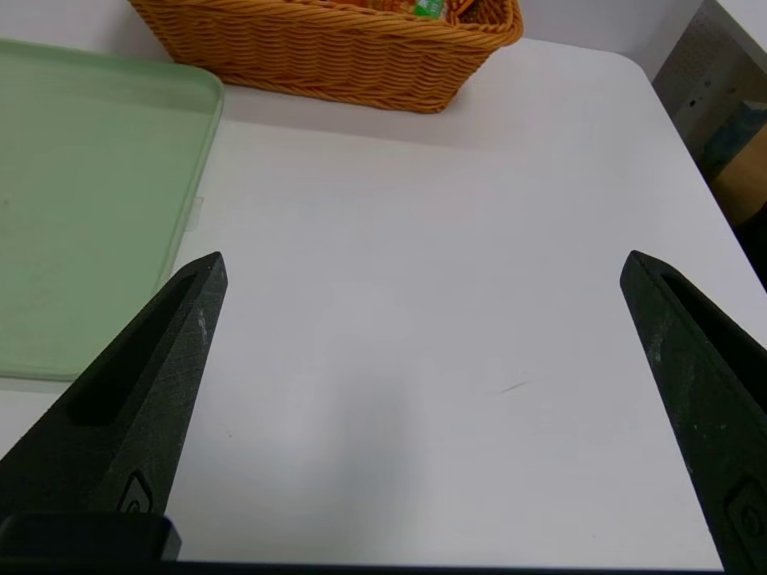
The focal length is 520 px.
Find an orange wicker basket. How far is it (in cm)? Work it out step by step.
Position in the image: (343, 53)
Edge pixels: (171, 56), (488, 56)
Size in pixels = 488 − 171 = 317 px
Physical size ≈ 23.9 cm
Distance = focal length × physical size ÷ size in pixels = 520 × 23.9 ÷ 317 = 39.2 cm
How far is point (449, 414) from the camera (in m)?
0.273
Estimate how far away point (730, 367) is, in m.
0.088
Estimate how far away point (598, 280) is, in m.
0.347
